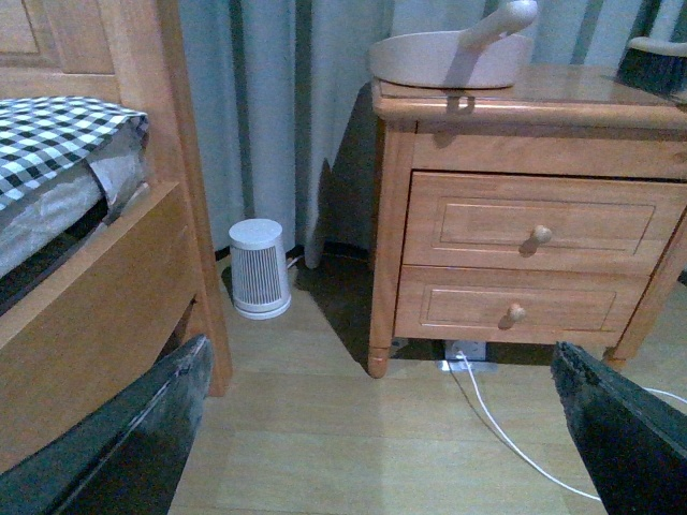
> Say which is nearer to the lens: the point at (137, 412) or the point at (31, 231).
The point at (137, 412).
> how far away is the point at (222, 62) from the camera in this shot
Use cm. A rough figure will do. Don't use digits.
Eighty-three centimetres.
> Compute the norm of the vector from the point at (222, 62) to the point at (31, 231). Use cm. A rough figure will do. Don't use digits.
Sixty centimetres.
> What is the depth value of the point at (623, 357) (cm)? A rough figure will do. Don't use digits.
Seventy-three centimetres.
